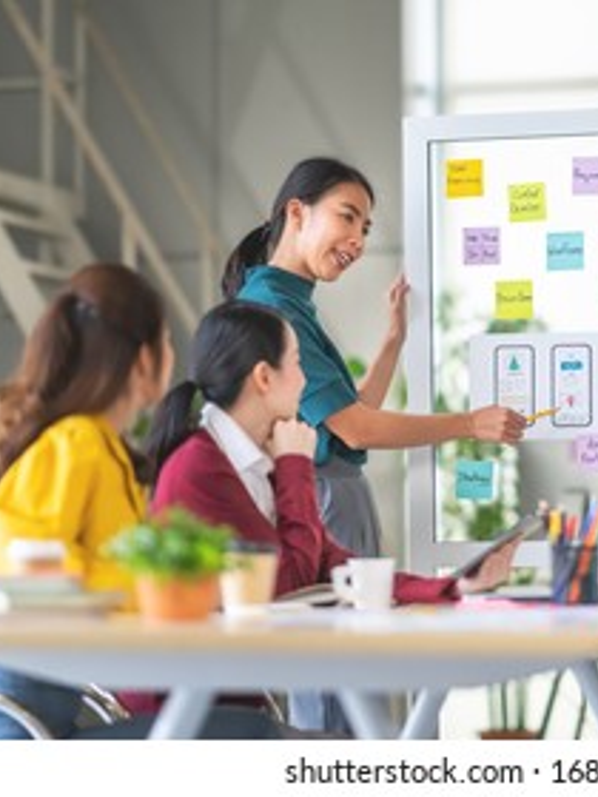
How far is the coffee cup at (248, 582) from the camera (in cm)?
291.6
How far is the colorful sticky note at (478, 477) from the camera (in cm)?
512.5
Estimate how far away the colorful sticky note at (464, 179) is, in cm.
510.9
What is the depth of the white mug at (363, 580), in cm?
312.9
